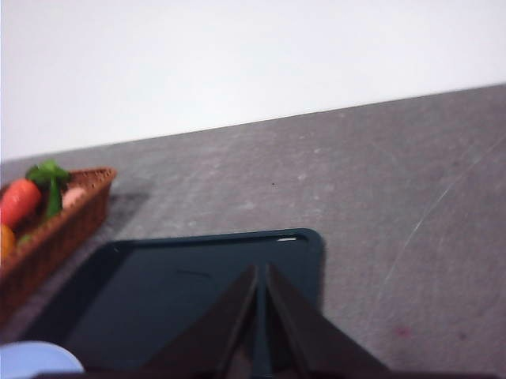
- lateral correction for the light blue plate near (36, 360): left
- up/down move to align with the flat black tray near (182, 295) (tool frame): 14 cm down
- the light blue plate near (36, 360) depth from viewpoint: 28 cm
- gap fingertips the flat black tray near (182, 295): 23 cm
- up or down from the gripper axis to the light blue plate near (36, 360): down
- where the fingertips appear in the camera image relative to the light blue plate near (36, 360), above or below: above
